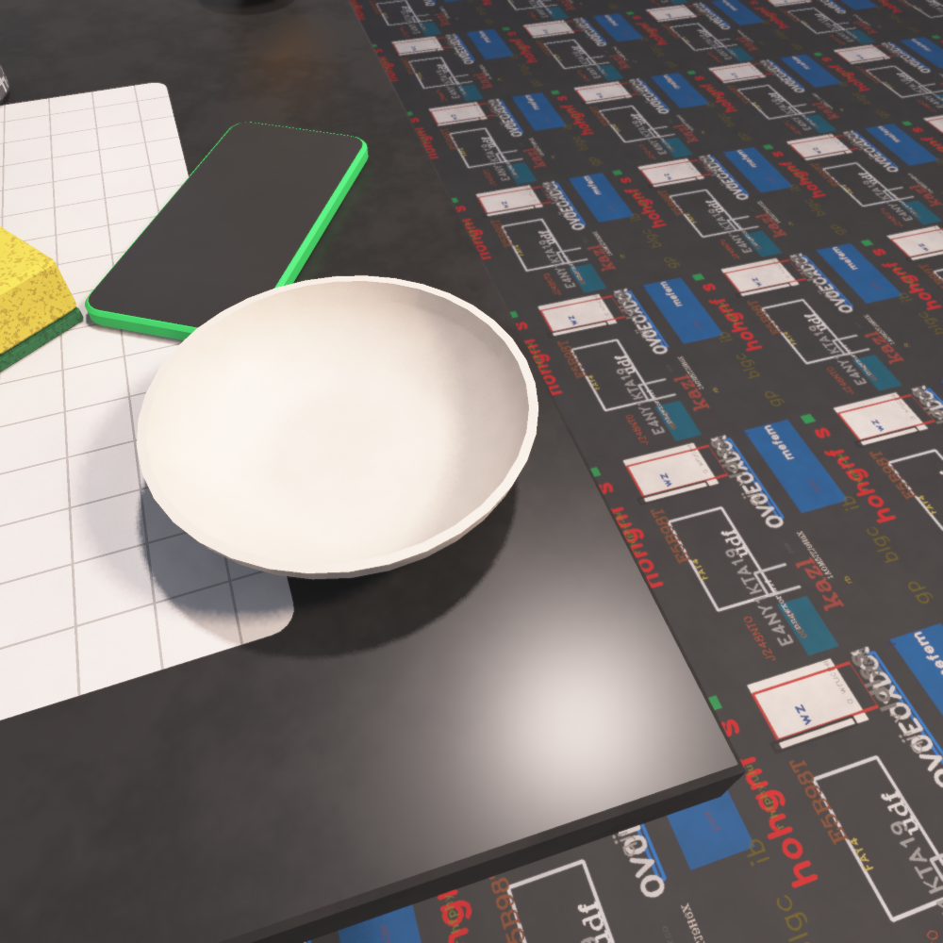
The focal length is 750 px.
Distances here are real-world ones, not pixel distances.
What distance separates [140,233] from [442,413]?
0.17 m

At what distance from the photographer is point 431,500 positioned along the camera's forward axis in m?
0.25

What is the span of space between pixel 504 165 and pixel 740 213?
0.54m

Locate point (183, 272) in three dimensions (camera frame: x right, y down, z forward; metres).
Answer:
(-0.122, -0.084, 0.319)

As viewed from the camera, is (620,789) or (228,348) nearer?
(620,789)

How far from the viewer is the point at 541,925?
823 millimetres

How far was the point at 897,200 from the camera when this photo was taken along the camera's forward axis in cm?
167.5

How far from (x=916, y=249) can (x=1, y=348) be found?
1738 mm

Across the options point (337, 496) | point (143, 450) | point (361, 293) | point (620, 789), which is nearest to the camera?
point (620, 789)

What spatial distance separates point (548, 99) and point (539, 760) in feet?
6.64

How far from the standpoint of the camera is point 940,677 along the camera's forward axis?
1.00m

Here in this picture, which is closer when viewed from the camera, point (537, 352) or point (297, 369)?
point (297, 369)

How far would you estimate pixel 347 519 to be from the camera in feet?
0.81

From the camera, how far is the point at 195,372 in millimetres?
262

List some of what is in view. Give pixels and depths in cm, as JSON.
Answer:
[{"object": "phone", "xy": [230, 229], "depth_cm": 33.7}]

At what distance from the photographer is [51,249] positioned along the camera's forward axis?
34.1 centimetres

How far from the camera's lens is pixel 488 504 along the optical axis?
8.62 inches

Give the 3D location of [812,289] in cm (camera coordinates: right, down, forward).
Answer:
(67.0, -35.7, 148.4)
